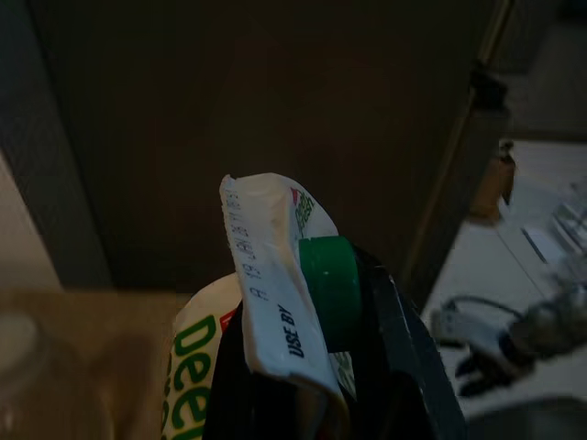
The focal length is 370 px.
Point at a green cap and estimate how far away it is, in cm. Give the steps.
Position in the image: (326, 257)
Opposite edges: (323, 238), (346, 350)
Apparent span = sqrt((346 - 323)^2 + (350 - 238)^2) = 114 px
True span: about 2.5 cm
Distance = focal length * true span / apparent span = 370 * 2.5 / 114 = 8.1 cm
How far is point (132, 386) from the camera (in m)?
0.297
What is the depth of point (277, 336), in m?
0.061
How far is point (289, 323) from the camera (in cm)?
6.4
